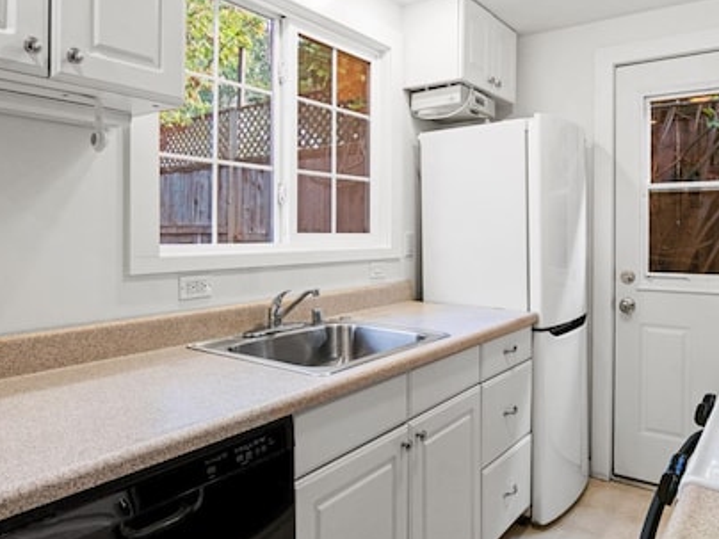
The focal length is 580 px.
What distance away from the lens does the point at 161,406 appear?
4.06 ft

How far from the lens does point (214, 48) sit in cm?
204

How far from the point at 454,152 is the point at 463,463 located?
4.50 feet

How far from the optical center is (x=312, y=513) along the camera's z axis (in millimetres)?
1384

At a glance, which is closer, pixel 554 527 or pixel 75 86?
pixel 75 86

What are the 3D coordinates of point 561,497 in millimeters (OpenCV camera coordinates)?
(889, 999, 2563)

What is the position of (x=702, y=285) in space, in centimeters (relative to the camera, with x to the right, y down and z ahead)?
(164, 8, 274)

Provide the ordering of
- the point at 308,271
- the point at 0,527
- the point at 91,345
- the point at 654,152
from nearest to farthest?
the point at 0,527
the point at 91,345
the point at 308,271
the point at 654,152

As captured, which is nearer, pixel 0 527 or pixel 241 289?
pixel 0 527

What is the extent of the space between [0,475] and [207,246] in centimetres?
119

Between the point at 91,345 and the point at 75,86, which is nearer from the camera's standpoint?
the point at 75,86

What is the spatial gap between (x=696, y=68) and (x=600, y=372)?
61.2 inches

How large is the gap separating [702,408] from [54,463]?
130cm

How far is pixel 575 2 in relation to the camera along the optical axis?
2.70 metres

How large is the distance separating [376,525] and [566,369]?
1357 mm

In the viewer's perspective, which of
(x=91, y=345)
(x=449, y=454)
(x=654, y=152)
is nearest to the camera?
(x=91, y=345)

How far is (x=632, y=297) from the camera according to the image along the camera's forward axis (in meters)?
2.91

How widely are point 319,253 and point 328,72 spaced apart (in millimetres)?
814

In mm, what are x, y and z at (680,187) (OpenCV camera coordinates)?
(1560, -398, 2773)

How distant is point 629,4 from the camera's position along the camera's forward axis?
2.71 m

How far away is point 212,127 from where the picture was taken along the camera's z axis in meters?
2.05

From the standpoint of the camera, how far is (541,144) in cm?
238

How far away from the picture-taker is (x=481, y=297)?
8.50ft
